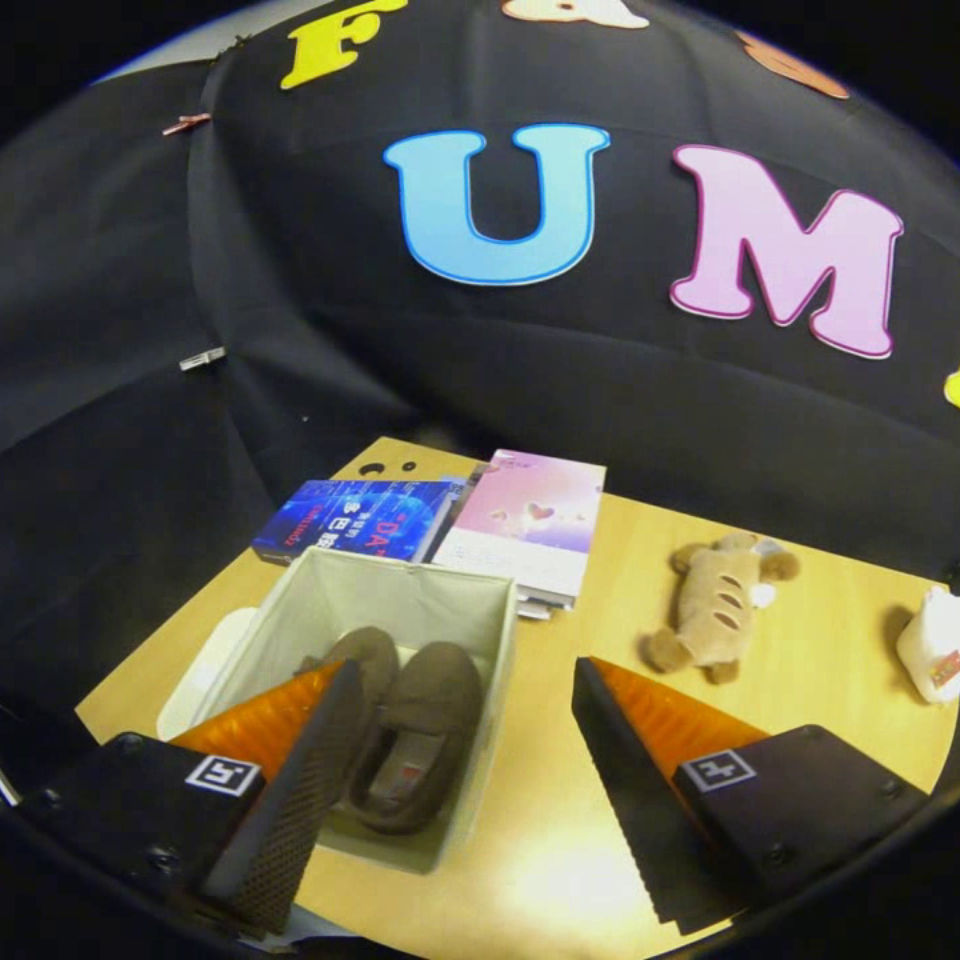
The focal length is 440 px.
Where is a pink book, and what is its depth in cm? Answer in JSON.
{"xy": [530, 520], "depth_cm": 50.0}
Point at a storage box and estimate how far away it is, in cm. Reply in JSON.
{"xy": [350, 616], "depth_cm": 43.8}
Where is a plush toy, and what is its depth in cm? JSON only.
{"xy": [716, 600], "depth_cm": 42.2}
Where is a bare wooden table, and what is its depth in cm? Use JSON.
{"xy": [810, 694], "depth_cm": 34.8}
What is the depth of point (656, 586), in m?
0.520
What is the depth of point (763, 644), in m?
0.421
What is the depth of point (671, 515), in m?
0.625
